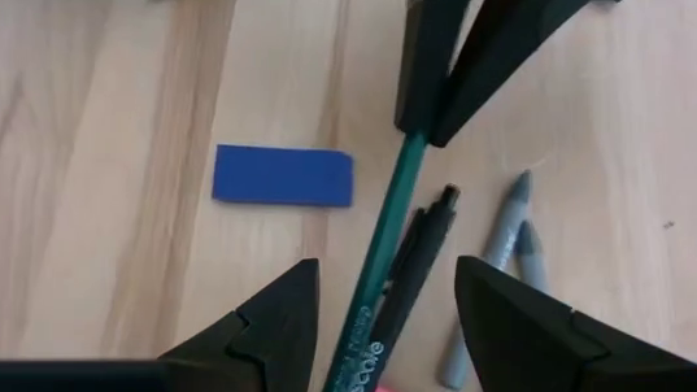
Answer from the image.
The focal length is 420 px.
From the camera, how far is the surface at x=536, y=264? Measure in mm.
162 mm.
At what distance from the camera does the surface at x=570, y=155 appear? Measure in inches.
7.0 in.
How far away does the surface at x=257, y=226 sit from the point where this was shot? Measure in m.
0.150 m.
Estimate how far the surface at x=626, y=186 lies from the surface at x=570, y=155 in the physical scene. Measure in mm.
27 mm.
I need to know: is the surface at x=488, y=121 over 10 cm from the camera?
Yes.
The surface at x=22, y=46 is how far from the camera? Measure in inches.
6.1 in.
